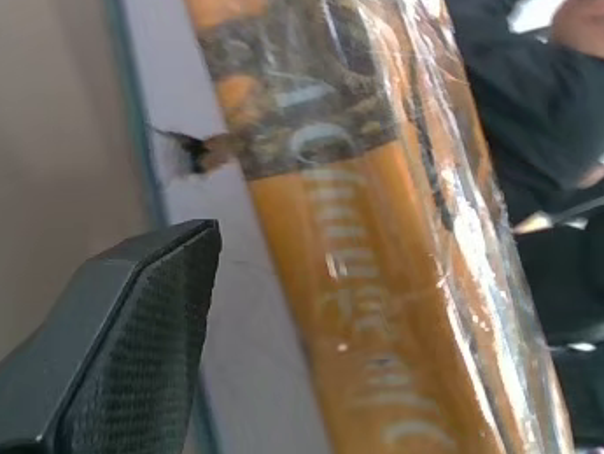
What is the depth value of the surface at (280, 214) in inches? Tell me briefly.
Its depth is about 3.4 in.
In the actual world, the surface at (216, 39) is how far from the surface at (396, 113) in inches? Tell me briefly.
~0.9 in
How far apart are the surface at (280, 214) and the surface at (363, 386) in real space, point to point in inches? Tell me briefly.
0.9 in or so.
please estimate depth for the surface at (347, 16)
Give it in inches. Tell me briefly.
It's 3.3 in away.
